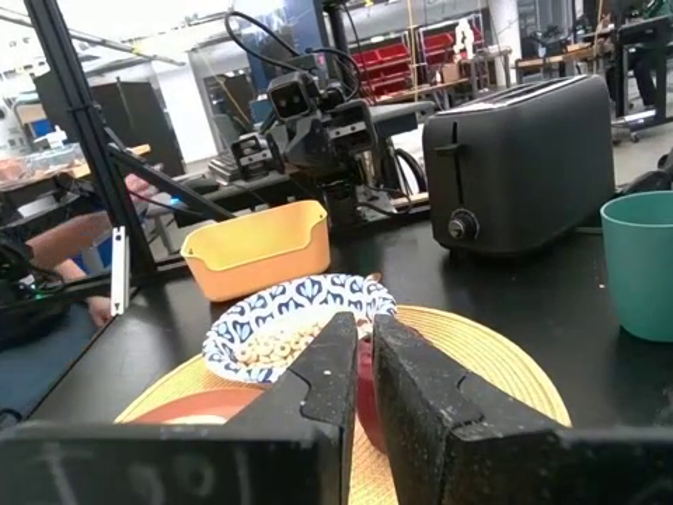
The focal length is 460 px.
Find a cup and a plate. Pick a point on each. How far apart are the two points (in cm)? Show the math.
Cup: pixel (670, 226), depth ≈ 30.4 cm
Plate: pixel (352, 293), depth ≈ 47.9 cm
Offset in the image plane ≈ 21.3 cm
Depth offset = 47.9 - 30.4 = 17.5 cm
Total distance = √(offset in the image plane² + depth offset²) = √(21.3² + 17.5²) = 27.6 cm
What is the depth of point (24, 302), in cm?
79.9
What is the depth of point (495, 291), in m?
0.48
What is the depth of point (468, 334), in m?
0.41
